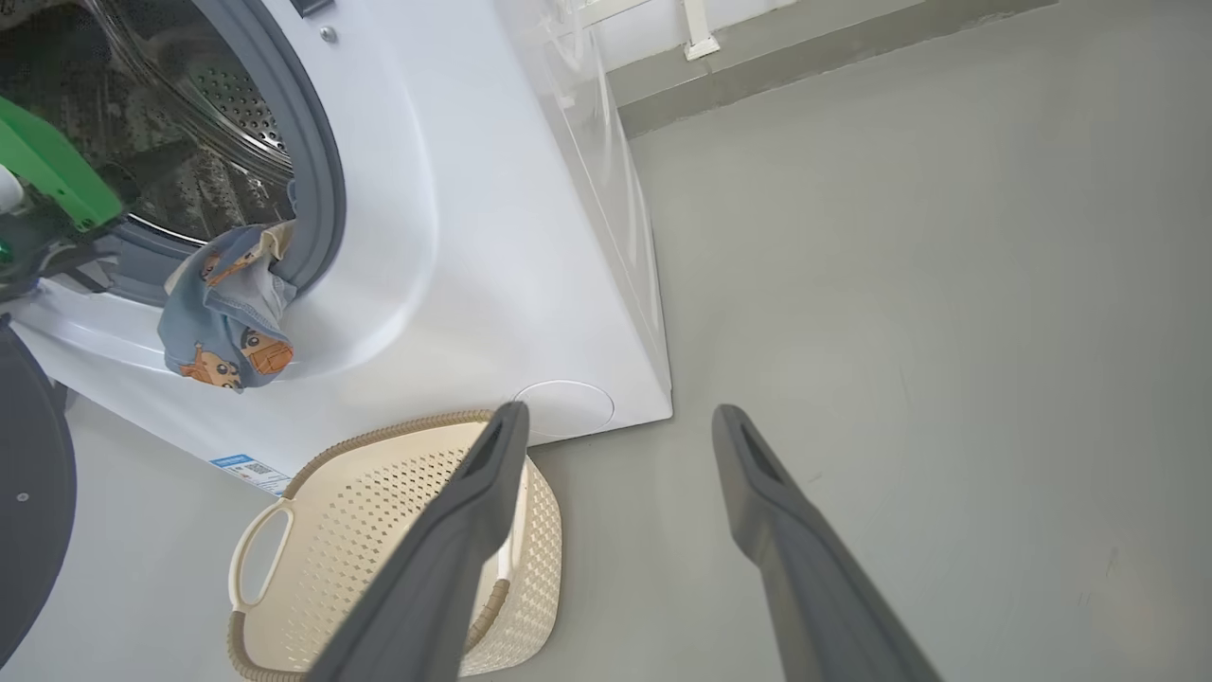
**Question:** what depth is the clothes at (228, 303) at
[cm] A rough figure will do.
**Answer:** approximately 35 centimetres

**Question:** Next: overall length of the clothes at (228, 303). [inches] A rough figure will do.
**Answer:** approximately 5 inches

